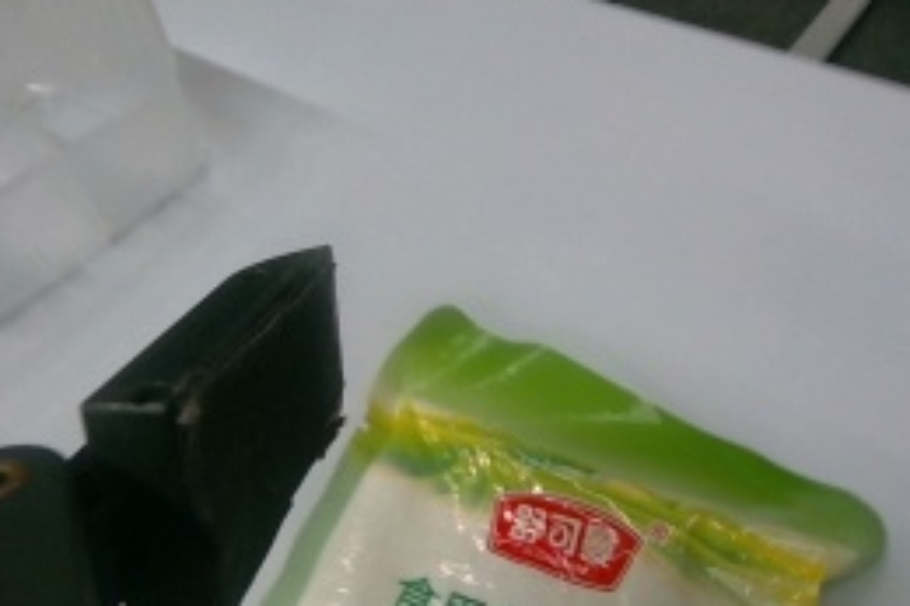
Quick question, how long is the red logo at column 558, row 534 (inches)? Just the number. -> 1.5
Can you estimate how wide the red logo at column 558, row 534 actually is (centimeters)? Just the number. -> 1.8
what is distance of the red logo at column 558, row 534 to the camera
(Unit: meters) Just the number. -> 0.199
